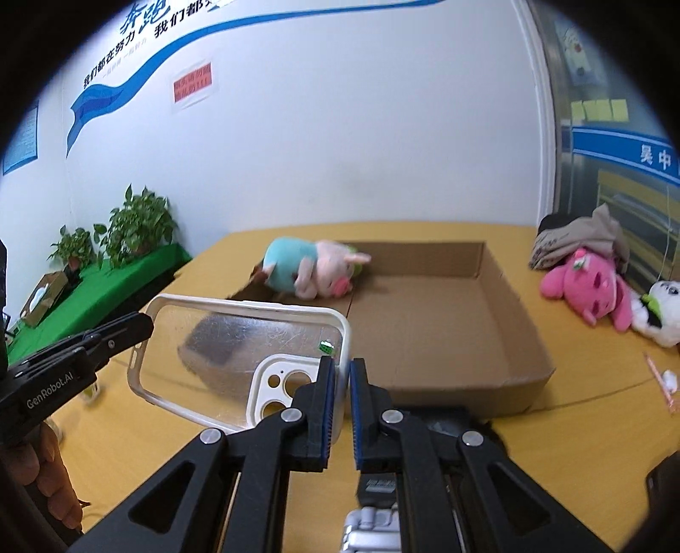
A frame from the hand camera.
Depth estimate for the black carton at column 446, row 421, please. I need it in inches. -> roughly 8.5 in
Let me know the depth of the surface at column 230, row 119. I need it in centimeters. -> roughly 80.2 cm
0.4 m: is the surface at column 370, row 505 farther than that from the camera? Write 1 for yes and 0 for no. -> 0
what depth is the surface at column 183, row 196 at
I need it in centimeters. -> roughly 101.0 cm
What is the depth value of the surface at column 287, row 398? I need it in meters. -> roughly 0.122 m
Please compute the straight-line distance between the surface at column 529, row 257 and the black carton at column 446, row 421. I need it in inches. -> roughly 24.0 in
